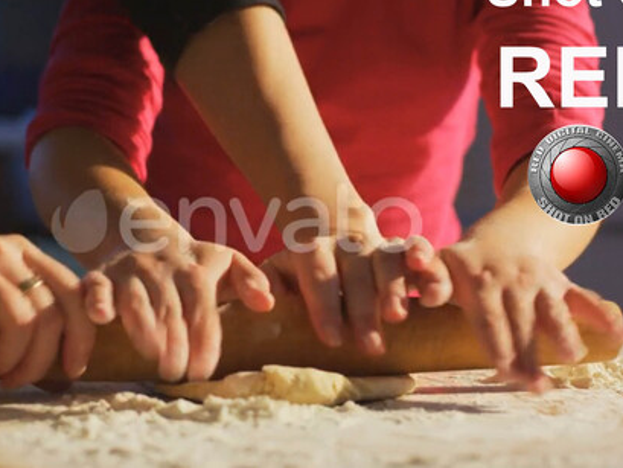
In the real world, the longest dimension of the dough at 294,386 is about 135 mm.
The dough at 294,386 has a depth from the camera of 916 mm.
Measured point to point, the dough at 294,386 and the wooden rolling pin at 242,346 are 52 mm apart.
